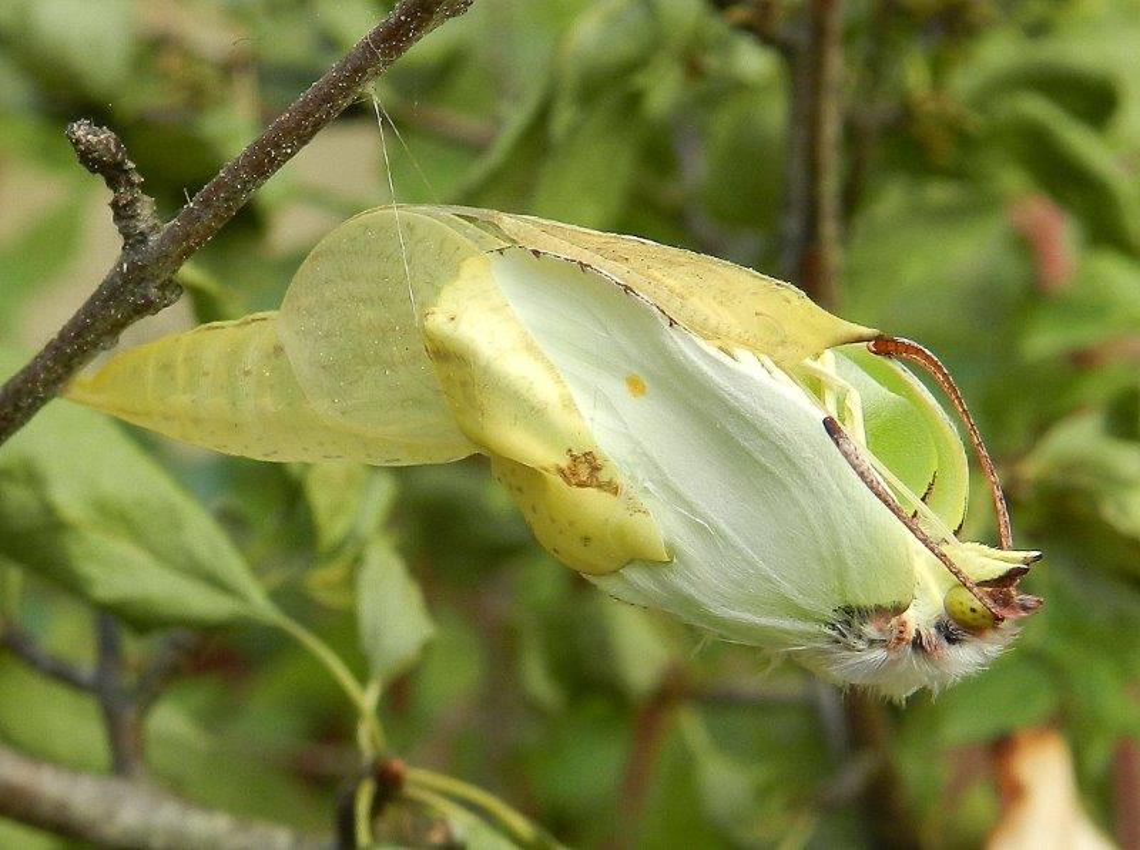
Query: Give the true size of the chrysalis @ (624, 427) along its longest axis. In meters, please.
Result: 0.027
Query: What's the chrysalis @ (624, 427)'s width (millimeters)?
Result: 10
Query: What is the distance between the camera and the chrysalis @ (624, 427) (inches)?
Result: 2.6
